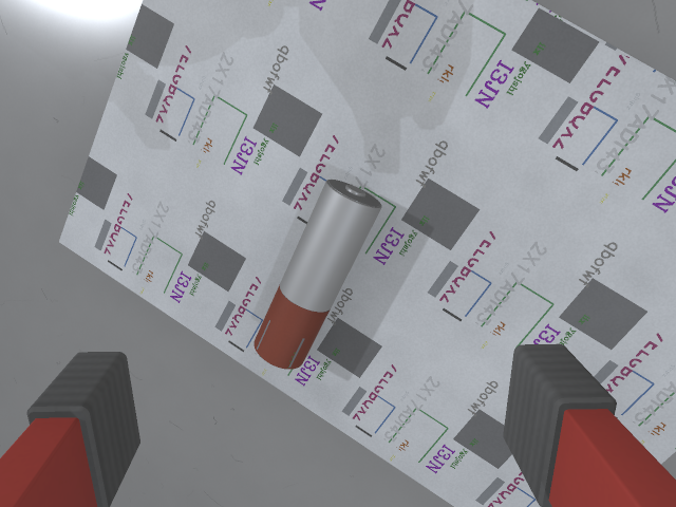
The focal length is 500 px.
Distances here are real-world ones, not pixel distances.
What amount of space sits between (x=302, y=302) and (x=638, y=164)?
116 millimetres

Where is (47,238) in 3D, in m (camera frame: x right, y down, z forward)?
(-0.146, -0.008, 0.243)

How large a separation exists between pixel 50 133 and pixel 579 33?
0.219 m

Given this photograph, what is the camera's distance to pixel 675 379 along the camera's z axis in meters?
0.174

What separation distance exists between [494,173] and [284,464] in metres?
0.172

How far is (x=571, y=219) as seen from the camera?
16.7cm

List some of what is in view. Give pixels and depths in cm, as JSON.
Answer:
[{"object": "book", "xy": [469, 232], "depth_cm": 17.6}, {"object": "battery", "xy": [316, 273], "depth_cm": 17.0}]

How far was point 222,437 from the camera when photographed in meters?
0.252

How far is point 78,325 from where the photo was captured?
254 millimetres

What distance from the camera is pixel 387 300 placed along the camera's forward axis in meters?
0.189

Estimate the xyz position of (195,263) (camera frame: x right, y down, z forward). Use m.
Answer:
(-0.059, 0.004, 0.204)

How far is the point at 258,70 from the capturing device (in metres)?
0.177

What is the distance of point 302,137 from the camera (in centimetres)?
18.0

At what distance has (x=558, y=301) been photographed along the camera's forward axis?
0.575 ft

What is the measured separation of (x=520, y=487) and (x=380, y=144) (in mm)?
143
